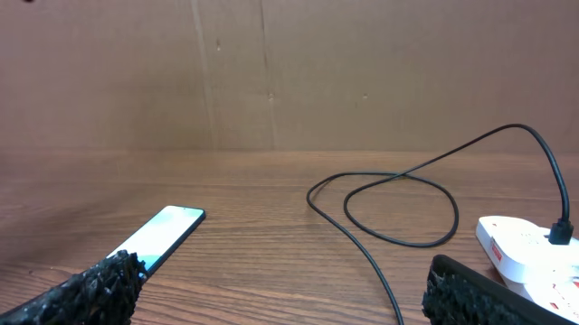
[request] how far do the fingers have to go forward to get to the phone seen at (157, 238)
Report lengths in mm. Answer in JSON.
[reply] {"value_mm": 243}
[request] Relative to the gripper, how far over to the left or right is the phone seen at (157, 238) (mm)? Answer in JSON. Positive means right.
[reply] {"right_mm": -176}
